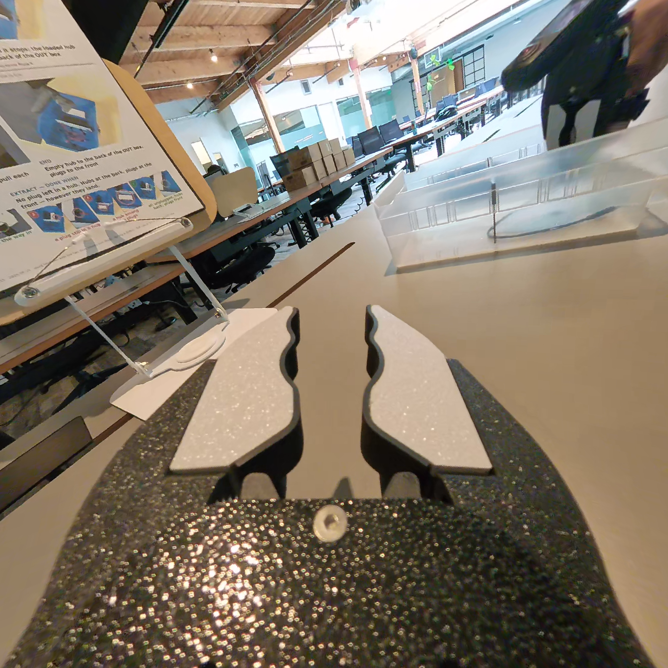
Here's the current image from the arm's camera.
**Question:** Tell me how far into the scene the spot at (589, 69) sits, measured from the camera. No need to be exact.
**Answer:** 12 inches.

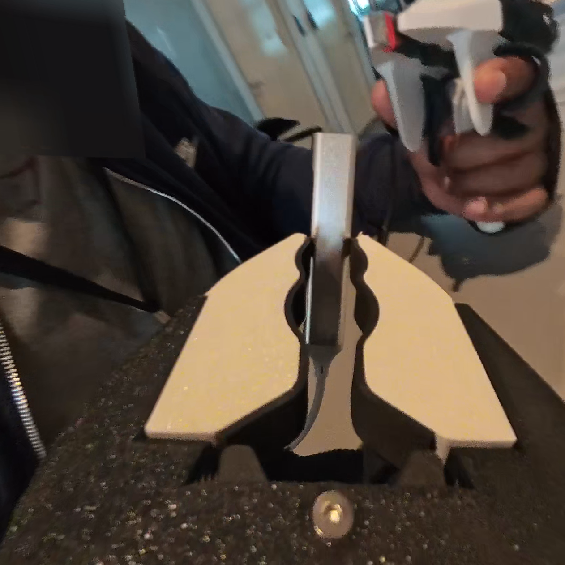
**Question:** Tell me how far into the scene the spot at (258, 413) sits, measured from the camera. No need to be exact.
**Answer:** 3 inches.

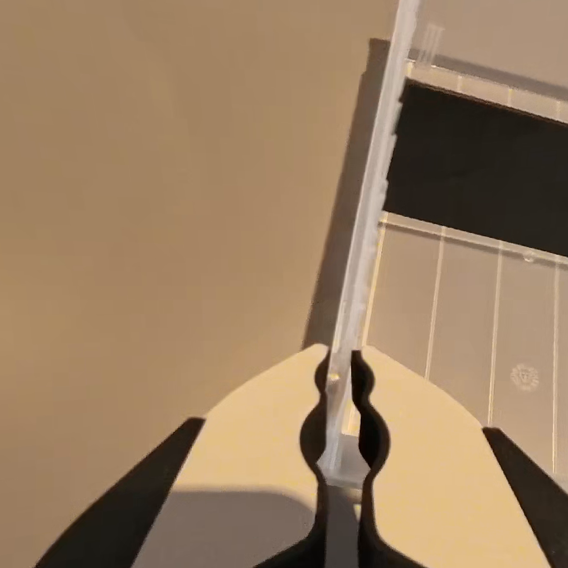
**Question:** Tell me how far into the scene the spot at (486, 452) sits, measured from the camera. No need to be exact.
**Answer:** 3 inches.

